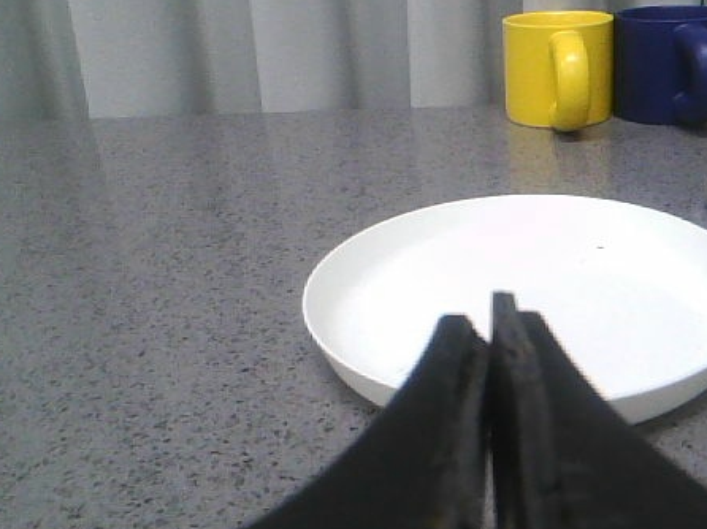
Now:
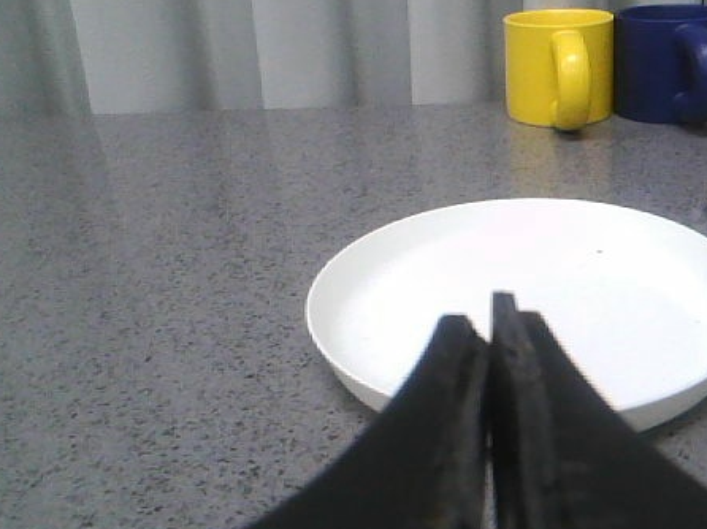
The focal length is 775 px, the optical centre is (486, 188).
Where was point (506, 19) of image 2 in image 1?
[505, 21]
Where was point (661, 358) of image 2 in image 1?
[663, 350]
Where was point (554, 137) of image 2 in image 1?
[553, 137]
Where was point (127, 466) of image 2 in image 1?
[117, 459]
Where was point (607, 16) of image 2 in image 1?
[607, 17]
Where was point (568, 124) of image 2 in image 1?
[567, 125]
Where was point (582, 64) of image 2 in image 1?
[581, 64]
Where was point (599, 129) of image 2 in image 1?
[599, 129]
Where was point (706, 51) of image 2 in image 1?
[705, 51]
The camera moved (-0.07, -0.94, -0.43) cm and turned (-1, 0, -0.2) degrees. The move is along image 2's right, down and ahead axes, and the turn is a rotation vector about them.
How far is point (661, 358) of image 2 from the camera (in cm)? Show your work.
Match in image 1: (663, 350)
Lens distortion: small
Without the rotation = (663, 350) rotated by (1, 0, 0.2) degrees = (662, 337)
Shift in y = 337 - 358 = -21 px
Pixels from centre = 337 - 188 = 149 px
Depth = (focal length * move down - pixels from centre * move ahead) / shift = (775 * (-0.94) - 149 * (-0.43)) / (-21) = (-728.5 - (-64.07)) / (-21) = -664.43 / (-21) = 31.6 cm
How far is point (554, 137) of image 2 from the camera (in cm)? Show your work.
Match in image 1: (553, 137)
Lens distortion: small
Without the rotation = (553, 137) rotated by (1, 0, 0.2) degrees = (553, 124)
Shift in y = 124 - 137 = -13 px
Pixels from centre = 124 - 188 = -64 px
Depth = (focal length * move down - pixels from centre * move ahead) / shift = (775 * (-0.94) - (-64) * (-0.43)) / (-13) = (-728.5 - 27.52) / (-13) = -756.02 / (-13) = 58.2 cm
